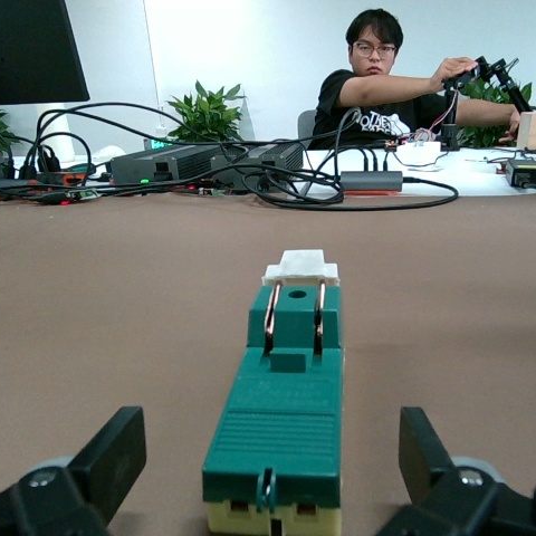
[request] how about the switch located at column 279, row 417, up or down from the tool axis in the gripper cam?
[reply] Up
